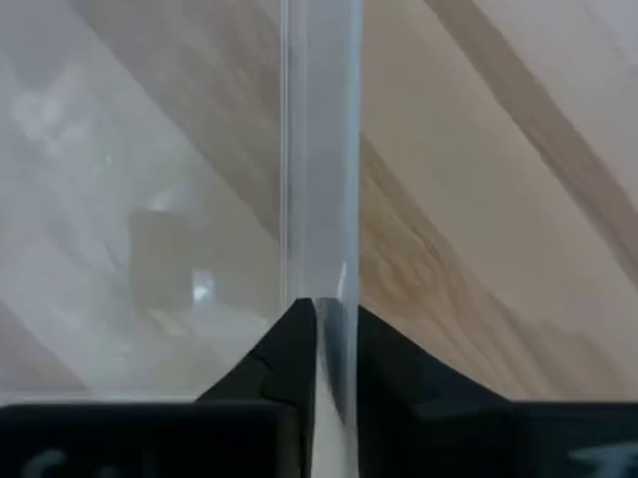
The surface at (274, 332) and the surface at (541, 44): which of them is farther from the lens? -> surface at (541, 44)
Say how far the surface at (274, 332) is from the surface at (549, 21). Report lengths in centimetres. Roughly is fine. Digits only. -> 14
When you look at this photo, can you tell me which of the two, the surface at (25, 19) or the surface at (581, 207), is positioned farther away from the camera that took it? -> surface at (581, 207)
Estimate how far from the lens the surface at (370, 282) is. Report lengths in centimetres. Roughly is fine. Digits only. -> 16
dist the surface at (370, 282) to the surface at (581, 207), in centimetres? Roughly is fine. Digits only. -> 8
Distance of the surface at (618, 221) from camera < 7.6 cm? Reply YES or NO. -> NO
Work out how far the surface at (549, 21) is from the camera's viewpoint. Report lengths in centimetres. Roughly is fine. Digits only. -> 15
